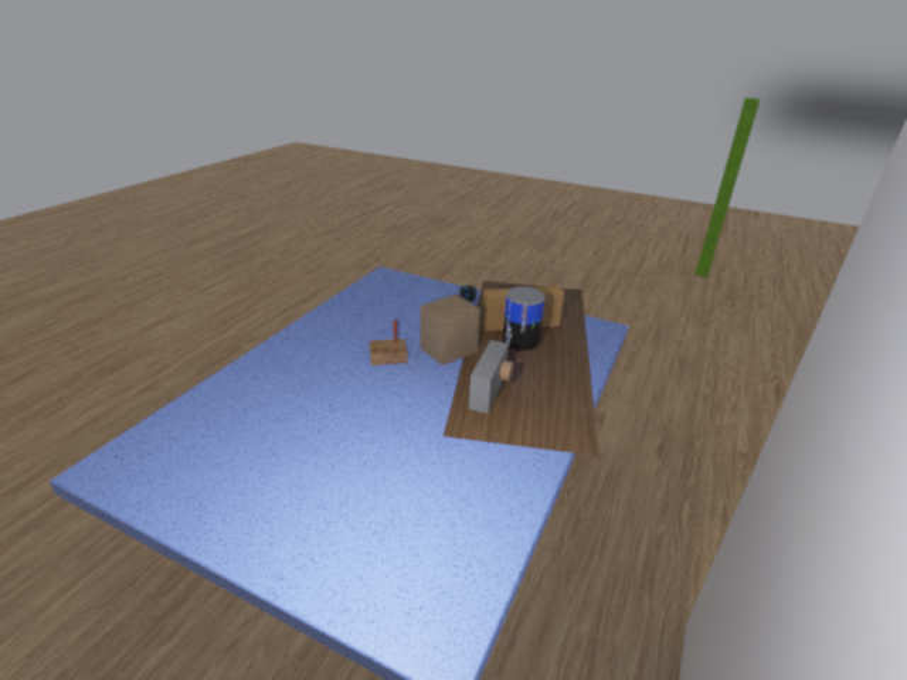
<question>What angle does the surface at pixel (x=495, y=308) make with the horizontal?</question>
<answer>90°</answer>
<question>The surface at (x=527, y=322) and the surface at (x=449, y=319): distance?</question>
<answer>15.7 cm</answer>
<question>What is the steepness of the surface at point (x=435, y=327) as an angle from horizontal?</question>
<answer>90°</answer>
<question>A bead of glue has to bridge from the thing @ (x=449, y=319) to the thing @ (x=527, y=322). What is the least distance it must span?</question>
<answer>6.0 cm</answer>
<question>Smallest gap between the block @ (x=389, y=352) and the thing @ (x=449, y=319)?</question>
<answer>2.9 cm</answer>
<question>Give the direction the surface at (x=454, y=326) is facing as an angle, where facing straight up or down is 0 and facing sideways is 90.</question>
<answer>89°</answer>
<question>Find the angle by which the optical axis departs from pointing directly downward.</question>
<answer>58°</answer>
